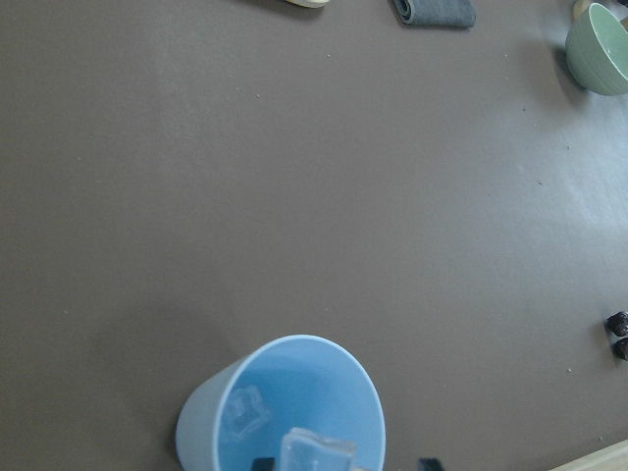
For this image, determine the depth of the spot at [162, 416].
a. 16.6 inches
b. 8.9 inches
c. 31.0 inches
b
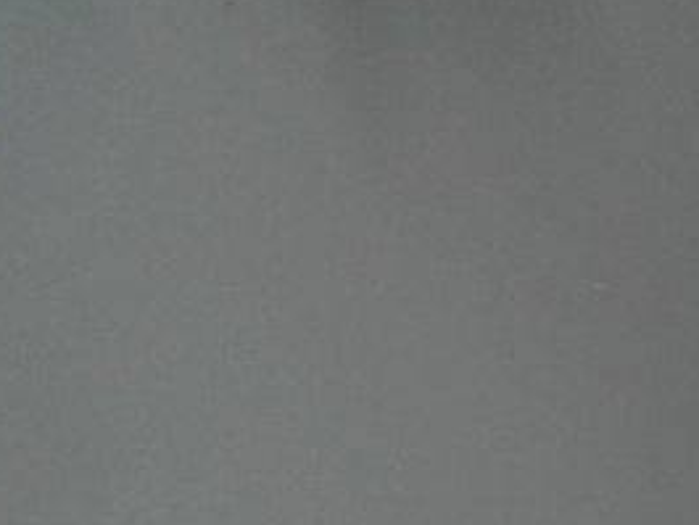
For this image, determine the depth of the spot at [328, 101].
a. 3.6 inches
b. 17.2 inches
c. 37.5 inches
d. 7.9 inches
b
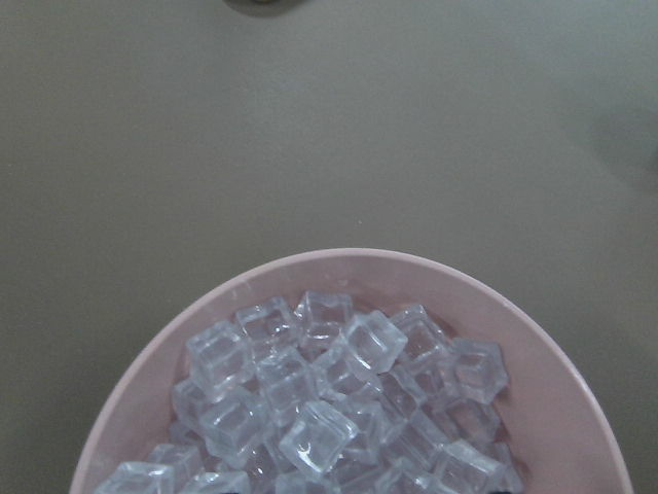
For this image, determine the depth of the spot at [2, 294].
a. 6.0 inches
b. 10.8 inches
b
